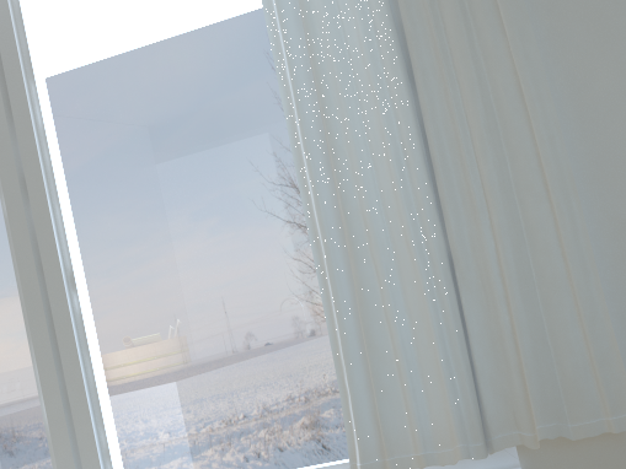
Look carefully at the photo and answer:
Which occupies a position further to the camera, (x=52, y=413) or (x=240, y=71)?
(x=52, y=413)

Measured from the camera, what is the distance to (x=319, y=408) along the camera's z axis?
315 centimetres

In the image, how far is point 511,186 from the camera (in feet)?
9.00

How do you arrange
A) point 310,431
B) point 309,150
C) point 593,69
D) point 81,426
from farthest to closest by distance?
point 81,426 > point 310,431 > point 309,150 > point 593,69

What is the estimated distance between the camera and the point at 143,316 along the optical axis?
3.37 metres

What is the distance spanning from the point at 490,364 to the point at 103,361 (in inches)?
49.8

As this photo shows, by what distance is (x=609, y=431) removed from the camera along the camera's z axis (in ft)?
8.69

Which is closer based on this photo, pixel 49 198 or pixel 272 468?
pixel 272 468

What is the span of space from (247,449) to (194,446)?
0.56ft

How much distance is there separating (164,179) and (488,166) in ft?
3.50

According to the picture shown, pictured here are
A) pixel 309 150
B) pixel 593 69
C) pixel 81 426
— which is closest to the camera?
pixel 593 69

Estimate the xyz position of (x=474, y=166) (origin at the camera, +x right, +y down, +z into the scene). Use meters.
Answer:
(0.41, -0.18, 2.78)

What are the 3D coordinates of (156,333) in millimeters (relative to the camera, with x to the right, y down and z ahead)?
(-462, 293, 3352)

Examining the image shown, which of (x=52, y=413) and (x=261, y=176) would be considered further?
(x=52, y=413)

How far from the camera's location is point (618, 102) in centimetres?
270

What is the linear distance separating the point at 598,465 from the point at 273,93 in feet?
4.51

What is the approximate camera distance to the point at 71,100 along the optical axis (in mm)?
3450

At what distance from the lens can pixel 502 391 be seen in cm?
275

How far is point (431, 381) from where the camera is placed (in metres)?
2.79

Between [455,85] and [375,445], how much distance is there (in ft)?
3.17

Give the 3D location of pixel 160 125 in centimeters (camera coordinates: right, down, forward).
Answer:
(-46, -33, 333)

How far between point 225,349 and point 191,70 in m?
0.83

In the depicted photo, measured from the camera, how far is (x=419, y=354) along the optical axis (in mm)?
2808
